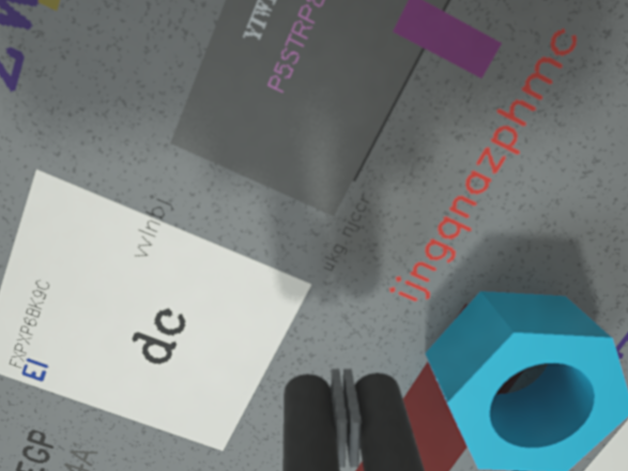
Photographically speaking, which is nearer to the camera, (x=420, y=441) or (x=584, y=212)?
(x=584, y=212)

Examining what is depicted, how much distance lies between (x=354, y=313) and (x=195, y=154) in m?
0.056

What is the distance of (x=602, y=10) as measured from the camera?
11.2 centimetres

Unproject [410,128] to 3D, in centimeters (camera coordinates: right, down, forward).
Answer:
(2.2, -2.4, 11.8)

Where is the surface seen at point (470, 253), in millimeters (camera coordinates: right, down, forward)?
(39, 4, 130)

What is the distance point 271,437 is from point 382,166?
83mm

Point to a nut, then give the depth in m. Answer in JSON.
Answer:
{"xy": [546, 406], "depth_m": 0.137}

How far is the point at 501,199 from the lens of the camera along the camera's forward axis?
0.412 ft

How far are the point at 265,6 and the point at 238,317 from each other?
0.240 feet

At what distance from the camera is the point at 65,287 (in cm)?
12.6

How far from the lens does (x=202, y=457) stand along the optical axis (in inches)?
5.80

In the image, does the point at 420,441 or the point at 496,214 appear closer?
the point at 496,214

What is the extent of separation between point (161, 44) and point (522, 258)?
9.9cm

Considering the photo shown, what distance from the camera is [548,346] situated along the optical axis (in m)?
0.117

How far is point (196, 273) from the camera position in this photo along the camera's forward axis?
0.127 m

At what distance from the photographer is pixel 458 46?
113 millimetres

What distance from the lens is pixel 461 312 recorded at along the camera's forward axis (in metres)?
0.136
